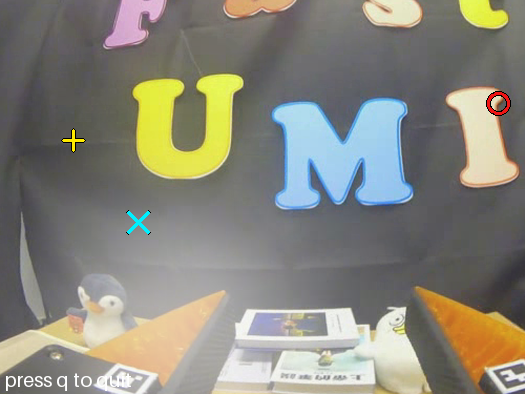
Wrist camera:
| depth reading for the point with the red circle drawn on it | 76.6cm. |
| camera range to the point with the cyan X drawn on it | 100.6cm. |
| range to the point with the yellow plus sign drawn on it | 103.1cm. |
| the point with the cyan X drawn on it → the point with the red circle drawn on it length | 113.3cm. |
